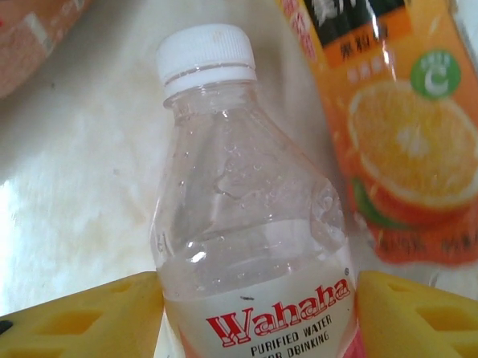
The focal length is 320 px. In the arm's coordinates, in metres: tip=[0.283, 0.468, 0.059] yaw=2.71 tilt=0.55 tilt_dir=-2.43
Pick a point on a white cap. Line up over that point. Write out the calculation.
White cap: pixel (220, 46)
Going straight down, the gripper lands at: (259, 288)
Gap right in the picture ≈ -0.012 m
Gap up in the picture ≈ 0.071 m
Picture right, in the arm's axes = (cos(yaw), sin(yaw)) = (cos(2.71), sin(2.71)) = (-0.908, 0.418)
Picture up, in the arm's axes = (-sin(yaw), cos(yaw)) = (-0.418, -0.908)
Move = gap right · picture right + gap up · picture up = -0.012 · (-0.908, 0.418) + 0.071 · (-0.418, -0.908) = (-0.019, -0.069) m
Goal = tip + move = (0.283, 0.468) + (-0.019, -0.069) = (0.264, 0.399) m
Distance to move = √((-0.019)² + (-0.069)²) = 0.072 m
Lined up before the move (within 0.02 m)? 0.072 ≥ 0.02, so no
